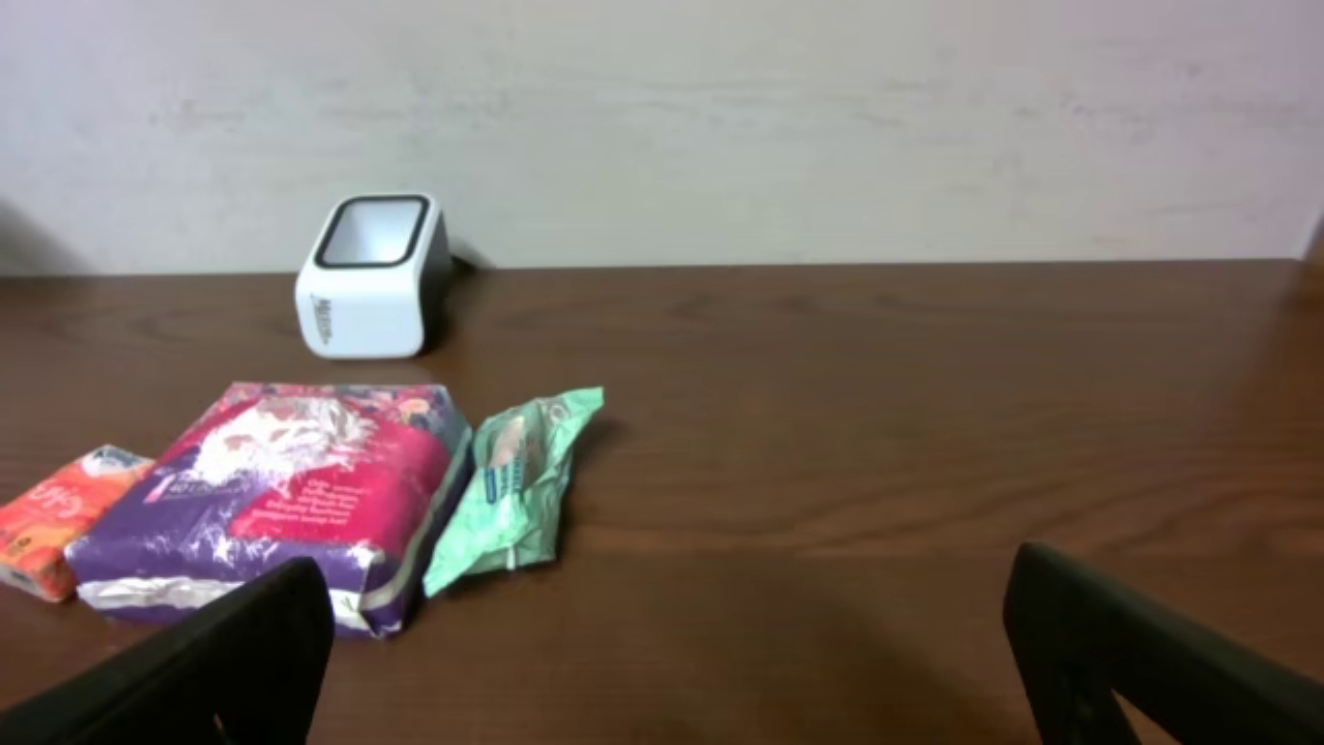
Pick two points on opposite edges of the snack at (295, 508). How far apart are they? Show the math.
Physical span ≈ 13.4 cm
Endpoints: (117, 506), (448, 510)
Span in pixels = √((448 − 117)² + (510 − 506)²) = 331 px
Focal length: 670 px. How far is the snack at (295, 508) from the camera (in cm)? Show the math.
Distance = focal length × physical span ÷ span in pixels = 670 × 13.4 ÷ 331 = 27.1 cm
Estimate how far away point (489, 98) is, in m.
0.534
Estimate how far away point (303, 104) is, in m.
0.541
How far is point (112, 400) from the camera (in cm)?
44.9
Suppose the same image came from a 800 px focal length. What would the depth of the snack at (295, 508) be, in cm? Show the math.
Distance = focal length × physical span ÷ span in pixels = 800 × 13.4 ÷ 331 = 32.4 cm
